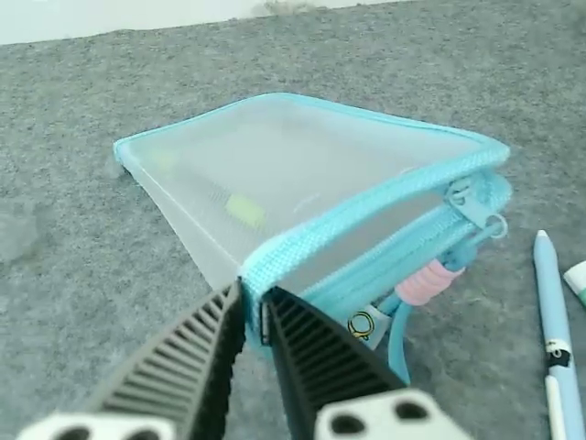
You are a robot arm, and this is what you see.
Do you think the spot at pixel (203,197) or the spot at pixel (539,115) is closer to the camera?
A: the spot at pixel (203,197) B: the spot at pixel (539,115)
A
Do you think the spot at pixel (455,201) or the spot at pixel (478,31) is closer to the camera?
A: the spot at pixel (455,201) B: the spot at pixel (478,31)
A
Do you think the spot at pixel (423,85) or the spot at pixel (35,273) is closer to the camera?
A: the spot at pixel (423,85) B: the spot at pixel (35,273)
B
Measure the straight-line distance from the spot at pixel (455,201) to the spot at pixel (248,47).
A: 235 millimetres B: 487 millimetres C: 1009 millimetres
A
how about the spot at pixel (248,47), is it farther than 200 millimetres from the camera
A: No B: Yes
B
Please compute the straight-line distance between the spot at pixel (478,31) and the spot at pixel (35,273).
A: 160 millimetres B: 338 millimetres C: 75 millimetres
B
Estimate how far the spot at pixel (539,115) lies from the spot at pixel (423,85) in the physical scene.
A: 44 millimetres B: 75 millimetres
B
